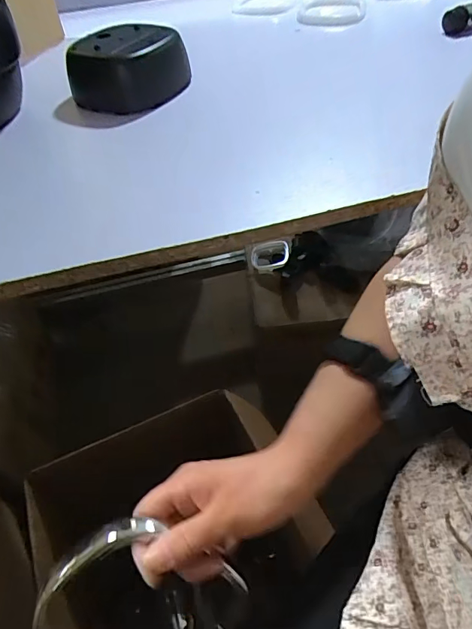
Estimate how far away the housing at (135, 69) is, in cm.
56.5
